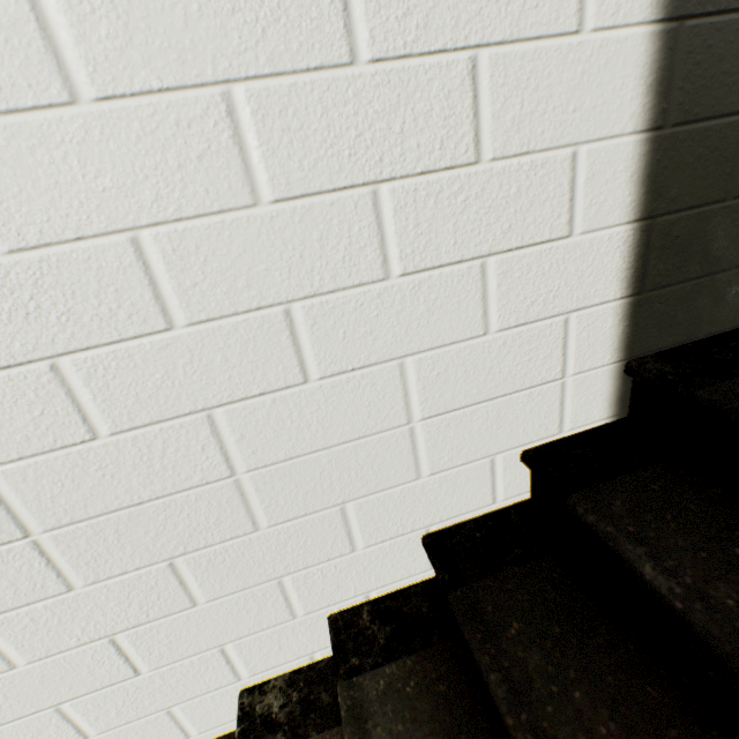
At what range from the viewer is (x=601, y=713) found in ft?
2.03

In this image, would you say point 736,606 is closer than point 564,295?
Yes

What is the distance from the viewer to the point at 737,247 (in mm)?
888

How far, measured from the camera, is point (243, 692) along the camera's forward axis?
3.43ft

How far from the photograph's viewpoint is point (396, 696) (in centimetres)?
83

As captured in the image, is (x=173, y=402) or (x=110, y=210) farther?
(x=173, y=402)

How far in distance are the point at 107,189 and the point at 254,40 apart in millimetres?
306

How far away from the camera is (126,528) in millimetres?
775

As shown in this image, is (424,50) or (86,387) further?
(86,387)

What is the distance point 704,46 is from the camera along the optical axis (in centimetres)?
69

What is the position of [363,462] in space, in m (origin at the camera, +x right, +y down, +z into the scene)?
(-0.01, 0.22, 0.86)

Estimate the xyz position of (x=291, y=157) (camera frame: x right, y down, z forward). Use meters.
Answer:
(-0.13, -0.34, 0.60)

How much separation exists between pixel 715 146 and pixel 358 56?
0.77 metres

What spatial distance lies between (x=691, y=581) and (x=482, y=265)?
65 centimetres

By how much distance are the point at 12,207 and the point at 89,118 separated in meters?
0.17

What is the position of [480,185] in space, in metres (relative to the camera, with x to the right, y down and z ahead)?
(0.21, -0.34, 0.69)

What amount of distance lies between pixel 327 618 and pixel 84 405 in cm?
82

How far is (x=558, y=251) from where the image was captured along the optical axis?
2.55 feet

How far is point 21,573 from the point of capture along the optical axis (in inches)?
29.8

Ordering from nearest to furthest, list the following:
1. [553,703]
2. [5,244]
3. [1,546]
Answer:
[5,244]
[553,703]
[1,546]

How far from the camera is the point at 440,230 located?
70 centimetres

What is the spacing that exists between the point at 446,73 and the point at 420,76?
0.15ft

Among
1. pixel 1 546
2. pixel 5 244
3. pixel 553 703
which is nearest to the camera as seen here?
pixel 5 244
